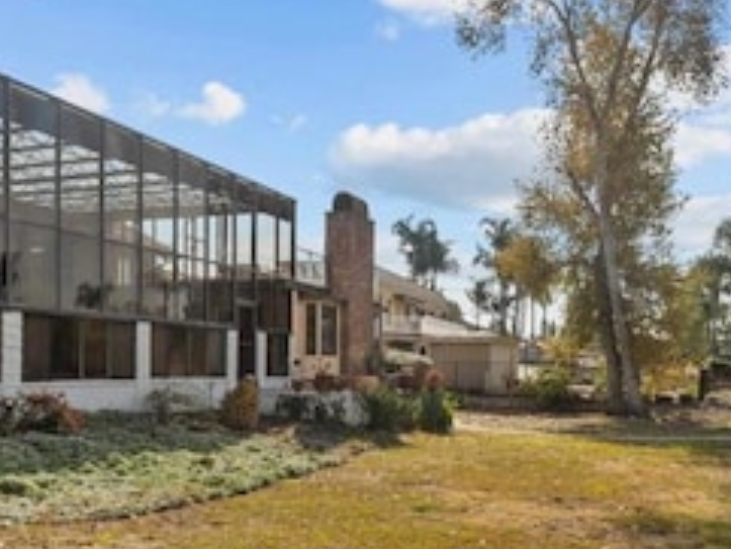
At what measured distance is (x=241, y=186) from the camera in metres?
22.5

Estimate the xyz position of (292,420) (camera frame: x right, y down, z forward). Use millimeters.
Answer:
(-1645, 3359, 19614)

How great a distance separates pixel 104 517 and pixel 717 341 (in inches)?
2435

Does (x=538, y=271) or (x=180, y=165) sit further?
(x=538, y=271)

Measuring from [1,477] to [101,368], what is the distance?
7.37 metres

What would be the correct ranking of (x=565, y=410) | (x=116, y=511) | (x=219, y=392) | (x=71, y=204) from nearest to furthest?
(x=116, y=511), (x=71, y=204), (x=219, y=392), (x=565, y=410)

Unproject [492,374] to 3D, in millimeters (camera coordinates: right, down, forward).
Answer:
(5278, 4261, 36010)

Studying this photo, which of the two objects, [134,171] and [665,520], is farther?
[134,171]

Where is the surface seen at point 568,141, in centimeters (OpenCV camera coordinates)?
(695, -442, 3057)

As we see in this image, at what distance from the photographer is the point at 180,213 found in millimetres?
20269

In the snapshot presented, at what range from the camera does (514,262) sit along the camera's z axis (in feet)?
107

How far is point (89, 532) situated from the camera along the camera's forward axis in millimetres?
8081

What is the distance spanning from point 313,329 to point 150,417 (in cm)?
851

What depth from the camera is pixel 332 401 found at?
65.5 ft

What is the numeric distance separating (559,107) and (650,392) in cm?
1071

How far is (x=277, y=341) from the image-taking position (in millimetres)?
23709

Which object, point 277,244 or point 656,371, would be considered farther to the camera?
point 656,371

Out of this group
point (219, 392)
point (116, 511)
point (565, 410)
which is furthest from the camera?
point (565, 410)

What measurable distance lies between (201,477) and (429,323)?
1187 inches

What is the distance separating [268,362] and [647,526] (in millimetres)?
15163

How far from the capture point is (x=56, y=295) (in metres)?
16.5

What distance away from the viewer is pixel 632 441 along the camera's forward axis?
1953 cm

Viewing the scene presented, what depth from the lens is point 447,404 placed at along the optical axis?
20305 mm
